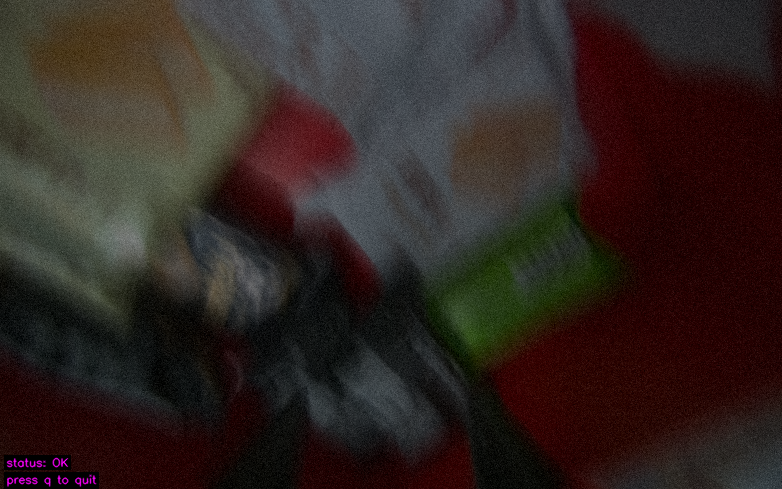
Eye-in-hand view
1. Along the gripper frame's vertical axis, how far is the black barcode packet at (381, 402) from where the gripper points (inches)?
Down by 0.3in.
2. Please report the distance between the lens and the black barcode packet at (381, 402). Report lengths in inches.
4.0in.
